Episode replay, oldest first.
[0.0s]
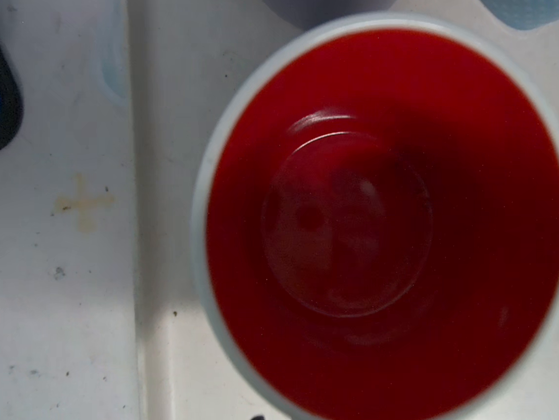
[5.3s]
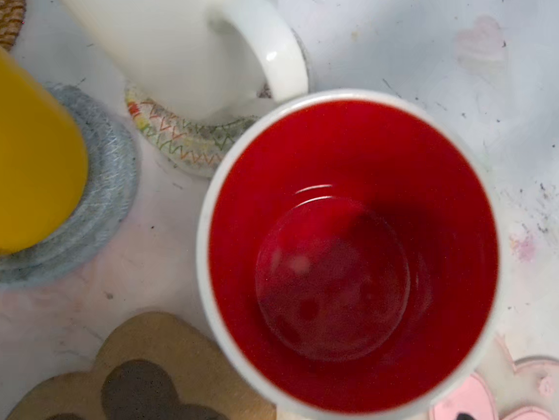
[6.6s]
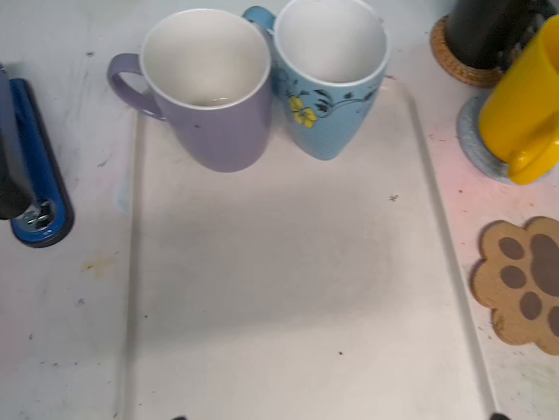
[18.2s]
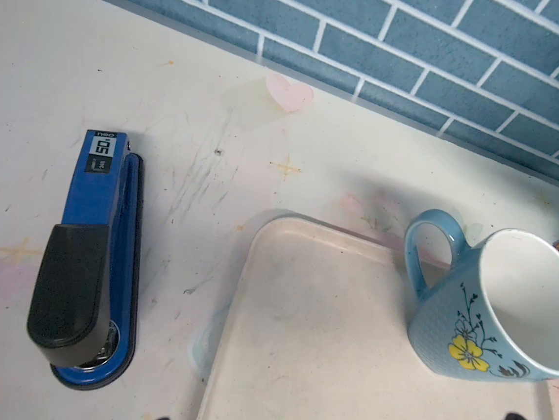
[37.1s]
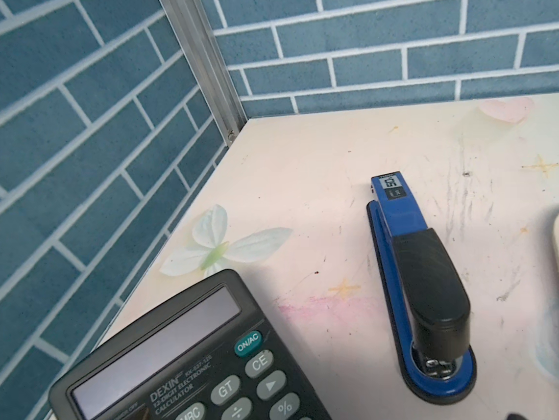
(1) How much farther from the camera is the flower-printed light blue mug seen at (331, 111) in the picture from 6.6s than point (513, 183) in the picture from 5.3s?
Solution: 2.4 inches
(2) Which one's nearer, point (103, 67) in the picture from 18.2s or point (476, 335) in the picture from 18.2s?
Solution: point (476, 335) in the picture from 18.2s
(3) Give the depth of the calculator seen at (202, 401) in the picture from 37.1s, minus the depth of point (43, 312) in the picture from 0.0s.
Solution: 0.9 inches
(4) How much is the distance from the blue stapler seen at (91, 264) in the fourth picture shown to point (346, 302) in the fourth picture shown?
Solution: about 6.7 inches
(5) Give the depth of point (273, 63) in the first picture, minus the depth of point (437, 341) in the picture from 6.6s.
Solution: -7.1 inches
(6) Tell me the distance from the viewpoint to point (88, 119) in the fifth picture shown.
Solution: about 13.6 inches
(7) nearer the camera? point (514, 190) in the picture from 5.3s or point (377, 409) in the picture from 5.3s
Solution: point (377, 409) in the picture from 5.3s
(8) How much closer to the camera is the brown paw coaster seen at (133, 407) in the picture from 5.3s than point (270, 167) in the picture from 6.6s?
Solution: 6.2 inches
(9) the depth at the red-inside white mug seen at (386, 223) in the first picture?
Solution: about 5.4 inches
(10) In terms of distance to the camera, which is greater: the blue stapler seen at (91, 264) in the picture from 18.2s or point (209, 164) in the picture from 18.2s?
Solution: point (209, 164) in the picture from 18.2s
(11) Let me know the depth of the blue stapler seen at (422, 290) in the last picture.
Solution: about 5.8 inches
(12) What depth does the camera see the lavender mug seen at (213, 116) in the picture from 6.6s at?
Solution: about 9.6 inches
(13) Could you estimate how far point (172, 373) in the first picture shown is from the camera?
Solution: about 6.0 inches
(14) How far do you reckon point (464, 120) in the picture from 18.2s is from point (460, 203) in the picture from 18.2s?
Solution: about 5.0 inches
